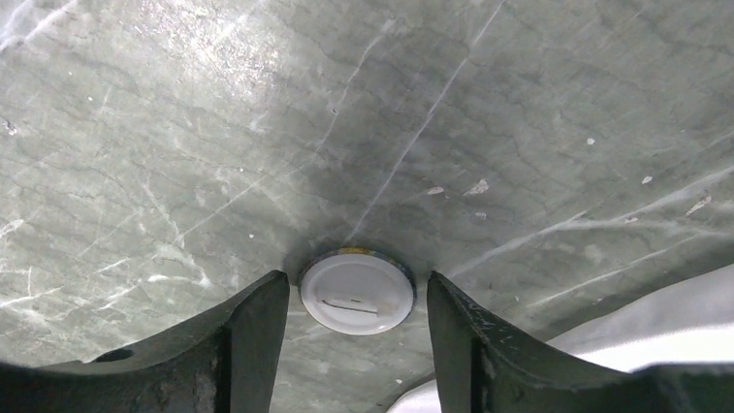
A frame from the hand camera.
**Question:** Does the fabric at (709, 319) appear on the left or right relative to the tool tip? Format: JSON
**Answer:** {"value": "right"}

